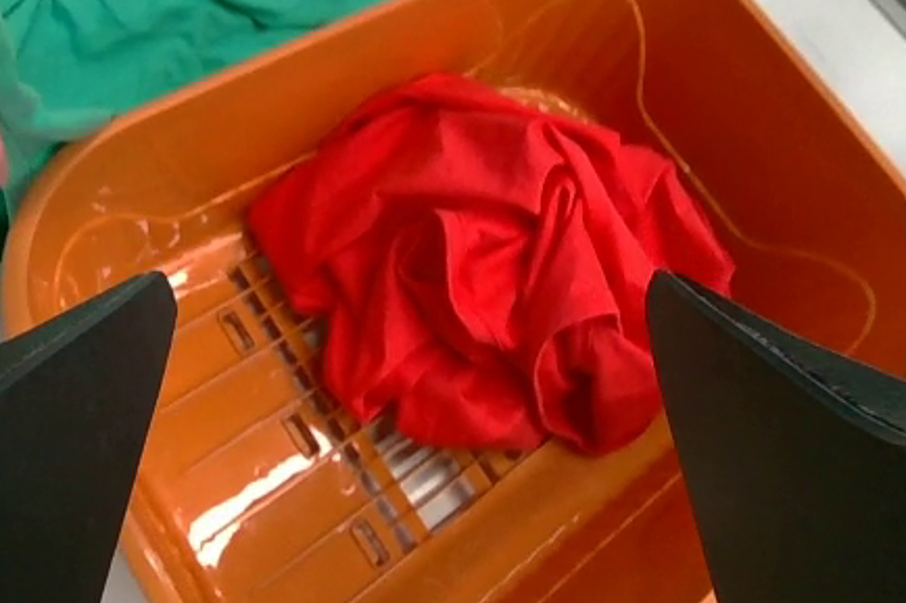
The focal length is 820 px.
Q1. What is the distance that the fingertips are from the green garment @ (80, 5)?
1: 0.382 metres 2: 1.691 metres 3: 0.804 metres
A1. 1

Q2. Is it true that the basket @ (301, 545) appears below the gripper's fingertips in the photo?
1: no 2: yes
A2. 2

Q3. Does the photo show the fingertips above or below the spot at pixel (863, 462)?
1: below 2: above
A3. 2

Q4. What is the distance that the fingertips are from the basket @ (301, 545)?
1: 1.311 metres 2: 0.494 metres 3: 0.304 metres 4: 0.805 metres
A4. 3

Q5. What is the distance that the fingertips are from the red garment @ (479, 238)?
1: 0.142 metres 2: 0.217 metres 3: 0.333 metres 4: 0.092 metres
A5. 2

